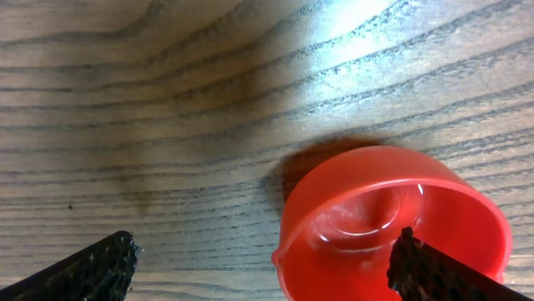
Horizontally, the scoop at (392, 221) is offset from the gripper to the right.
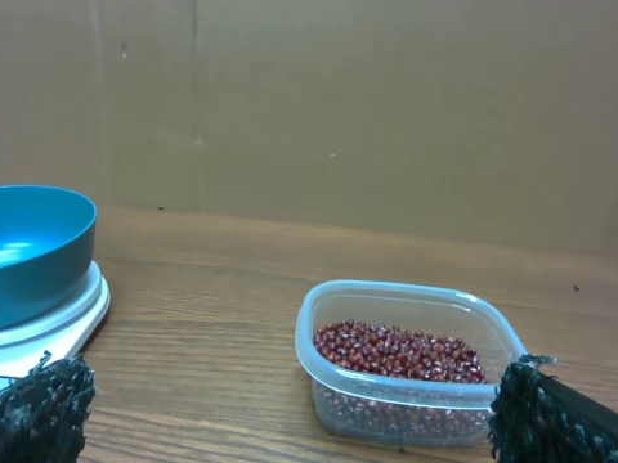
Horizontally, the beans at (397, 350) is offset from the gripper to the right.
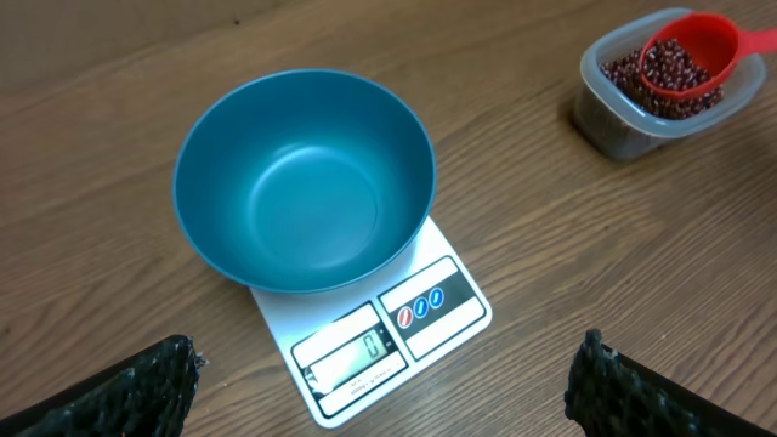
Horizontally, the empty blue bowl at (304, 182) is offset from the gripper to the left.
